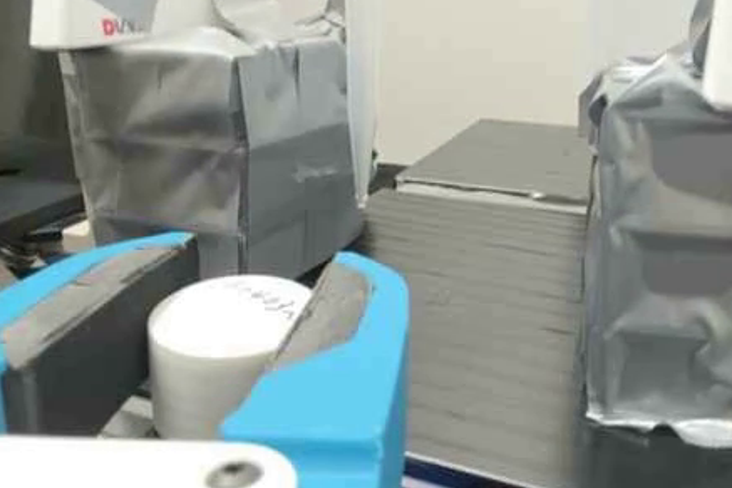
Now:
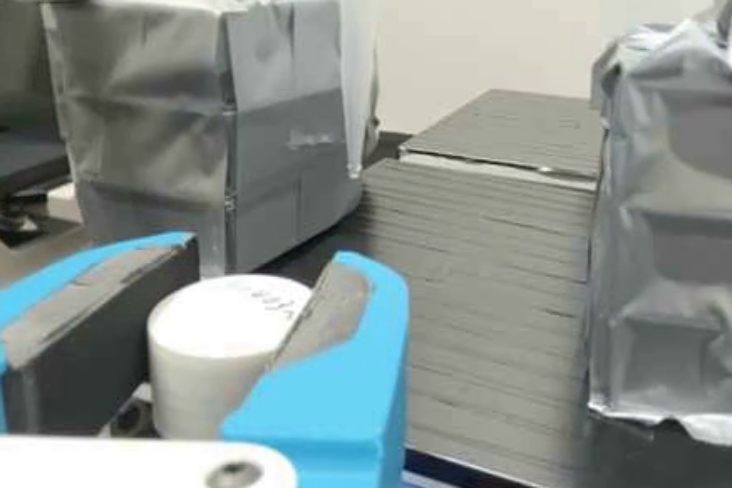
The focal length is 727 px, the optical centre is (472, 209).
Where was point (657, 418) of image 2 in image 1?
[650, 424]
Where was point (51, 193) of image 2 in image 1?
[65, 231]
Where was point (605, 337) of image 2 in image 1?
[600, 350]
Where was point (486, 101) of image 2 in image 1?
[477, 131]
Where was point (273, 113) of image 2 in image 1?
[281, 148]
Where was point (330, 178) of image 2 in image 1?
[335, 208]
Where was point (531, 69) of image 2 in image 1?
[521, 99]
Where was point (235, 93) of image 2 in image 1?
[246, 130]
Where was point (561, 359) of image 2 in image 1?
[560, 373]
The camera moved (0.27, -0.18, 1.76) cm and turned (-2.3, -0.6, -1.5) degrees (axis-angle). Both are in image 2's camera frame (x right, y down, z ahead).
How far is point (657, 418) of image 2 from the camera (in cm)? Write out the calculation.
Match in image 1: (650, 424)
Lens distortion: small
With the camera's turn undone = (650, 424) rotated by (2.3, 0.6, 1.5) degrees = (651, 398)
Parallax in y = 398 - 418 = -20 px
Pixels from centre = 398 - 209 = 189 px
Depth = (focal length · move down - pixels from centre · move ahead) / parallax = (727 · (-0.18) - 189 · 1.76) / (-20) = (-130.86 - 332.64) / (-20) = -463.5 / (-20) = 23.2 cm
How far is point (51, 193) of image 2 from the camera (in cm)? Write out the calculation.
Match in image 1: (65, 231)
Lens distortion: small
With the camera's turn undone = (65, 231) rotated by (2.3, 0.6, 1.5) degrees = (75, 191)
Parallax in x = 75 - 51 = 24 px
Pixels from centre = 75 - 472 = -397 px
Depth = (focal length · move right - pixels from centre · move ahead) / parallax = (727 · 0.27 - (-397) · 1.76) / 24 = (196.29 - (-698.72)) / 24 = 895.01 / 24 = 37.3 cm
